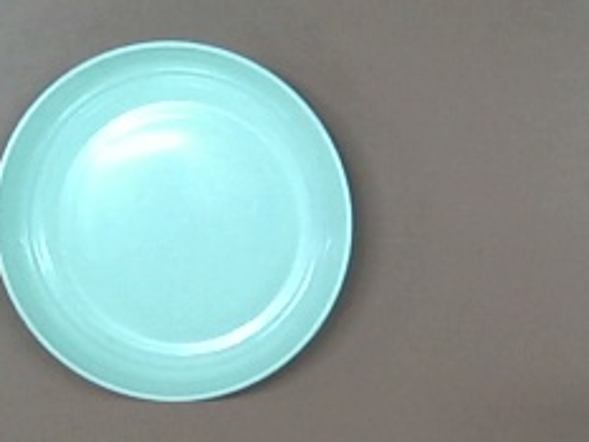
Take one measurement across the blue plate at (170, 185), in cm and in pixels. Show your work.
Physical size ~ 19.9 cm
Opposite edges: (171, 44), (171, 400)
Size in the image = 400 - 44 = 356 px
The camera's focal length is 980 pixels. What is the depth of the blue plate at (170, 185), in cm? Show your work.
Depth = focal length * physical size / size in the image = 980 * 19.9 / 356 = 54.8 cm
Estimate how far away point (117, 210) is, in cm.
56.0
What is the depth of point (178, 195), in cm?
55.9
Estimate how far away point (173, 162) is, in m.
0.557
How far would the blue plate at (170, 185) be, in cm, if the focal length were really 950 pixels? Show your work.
Depth = focal length * physical size / size in the image = 950 * 19.9 / 356 = 53.1 cm
